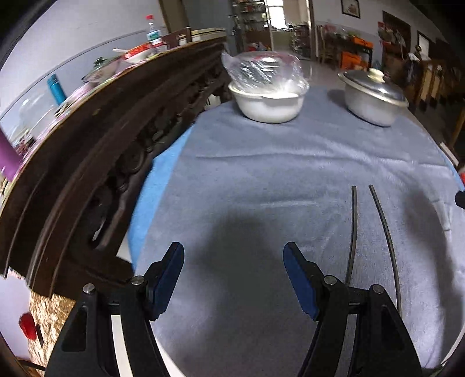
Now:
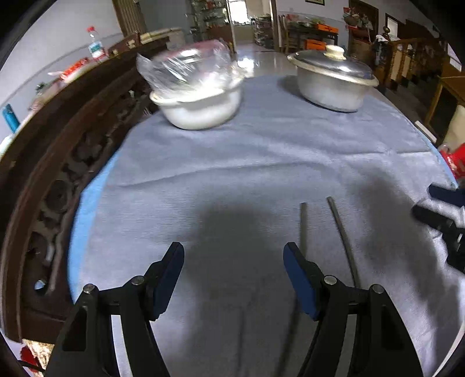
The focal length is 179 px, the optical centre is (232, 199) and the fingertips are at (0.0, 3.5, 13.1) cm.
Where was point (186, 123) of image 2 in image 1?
[260, 115]
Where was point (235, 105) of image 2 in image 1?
[300, 108]
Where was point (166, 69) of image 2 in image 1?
[254, 68]
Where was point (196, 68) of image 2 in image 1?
[277, 73]
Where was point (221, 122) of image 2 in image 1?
[288, 120]
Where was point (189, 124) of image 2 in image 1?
[262, 117]
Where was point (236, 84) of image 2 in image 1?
[305, 92]
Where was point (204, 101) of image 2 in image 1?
[281, 101]
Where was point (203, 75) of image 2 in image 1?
[282, 80]
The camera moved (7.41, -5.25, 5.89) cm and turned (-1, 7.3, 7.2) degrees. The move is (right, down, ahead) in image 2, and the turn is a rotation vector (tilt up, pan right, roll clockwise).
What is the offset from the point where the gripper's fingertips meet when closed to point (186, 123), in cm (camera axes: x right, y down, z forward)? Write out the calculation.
Match in image 1: (260, 115)
Lens distortion: too large to triangulate
Estimated depth ~ 29.0 cm
Right of the camera ~ -8.1 cm
Down from the camera ~ -13.5 cm
From the fingertips = (right, down, depth) - fingertips = (-8.1, -13.5, 29.0) - (0.0, 3.5, 13.1) = (-8.1, -17.0, 15.9) cm
Would the fingertips close on that exact spot? no
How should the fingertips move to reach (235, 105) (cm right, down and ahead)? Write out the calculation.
Match in image 1: (300, 108)
Lens distortion: too large to triangulate
Estimated depth ~ 29.5 cm
Right of the camera ~ 0.6 cm
Down from the camera ~ -17.1 cm
From the fingertips = (right, down, depth) - fingertips = (0.6, -17.1, 29.5) - (0.0, 3.5, 13.1) = (0.6, -20.6, 16.4) cm
Would the fingertips close on that exact spot? no
